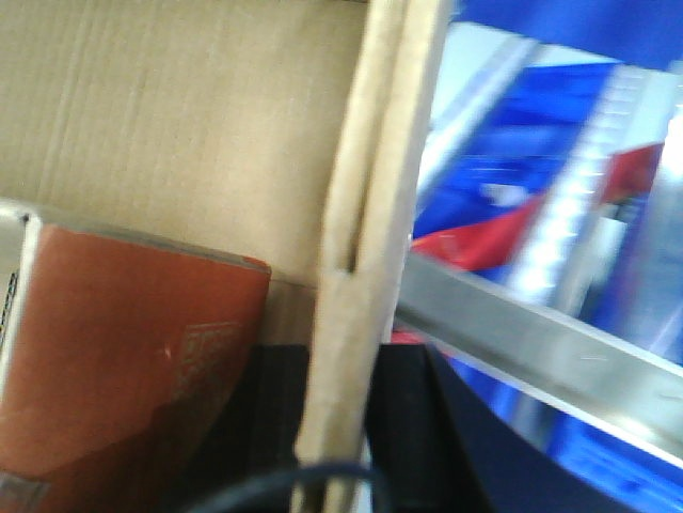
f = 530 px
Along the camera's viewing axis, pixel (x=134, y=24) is 28.0 centimeters out.
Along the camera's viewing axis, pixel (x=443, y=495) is 7.1 centimeters out.
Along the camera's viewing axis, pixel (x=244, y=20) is 27.1 centimeters out.
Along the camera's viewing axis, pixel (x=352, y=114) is 7.9 centimeters out.
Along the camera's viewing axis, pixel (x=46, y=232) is 8.4 centimeters out.
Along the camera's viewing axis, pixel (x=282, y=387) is 9.0 centimeters out.
